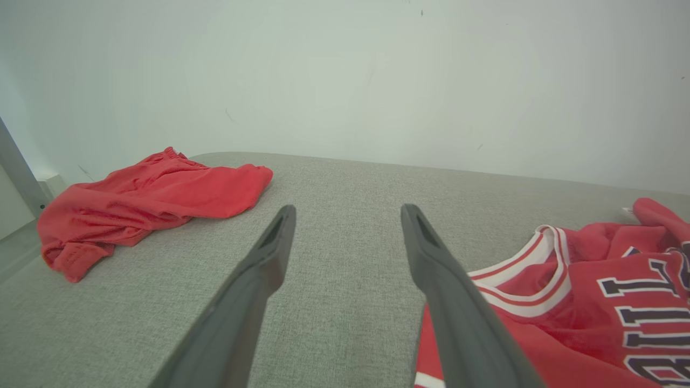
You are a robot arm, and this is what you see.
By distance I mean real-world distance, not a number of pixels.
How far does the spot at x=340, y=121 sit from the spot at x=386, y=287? About 460 millimetres
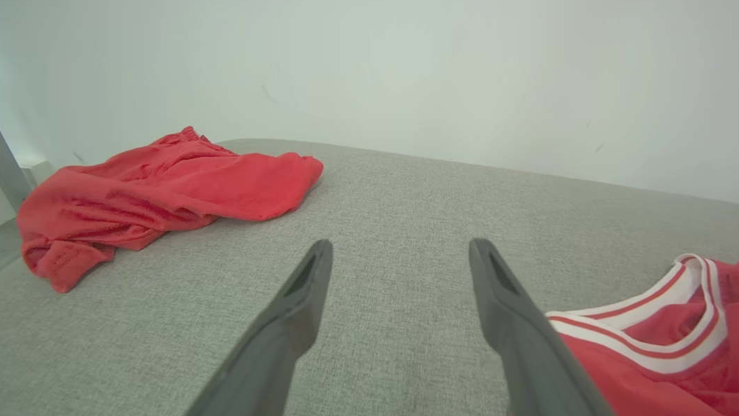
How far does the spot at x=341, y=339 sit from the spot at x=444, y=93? About 486 millimetres
